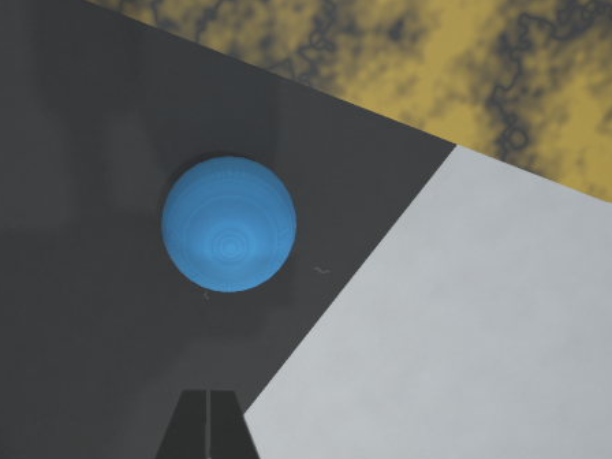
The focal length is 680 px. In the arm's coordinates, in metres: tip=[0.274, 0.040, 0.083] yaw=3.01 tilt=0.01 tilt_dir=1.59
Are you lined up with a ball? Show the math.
Ball: at (228, 224)
Going straight down, the gripper lands at: (209, 242)
Error right in the image: about 0.008 m
Error up in the image: about 0.007 m
Image right, in the arm's axes = (cos(yaw), sin(yaw)) = (cos(3.01), sin(3.01)) = (-0.991, 0.131)
Image up, in the arm's axes = (-sin(yaw), cos(yaw)) = (-0.131, -0.991)
Move = error right * image right + error up * image up = 0.008 * (-0.991, 0.131) + 0.007 * (-0.131, -0.991) = (-0.009, -0.006) m
Goal = tip + move = (0.274, 0.040) + (-0.009, -0.006) = (0.265, 0.034) m
Distance to move = sqrt((-0.009)^2 + (-0.006)^2) = 0.011 m
Lined up (within 0.02 m)? 0.011 < 0.02, so yes
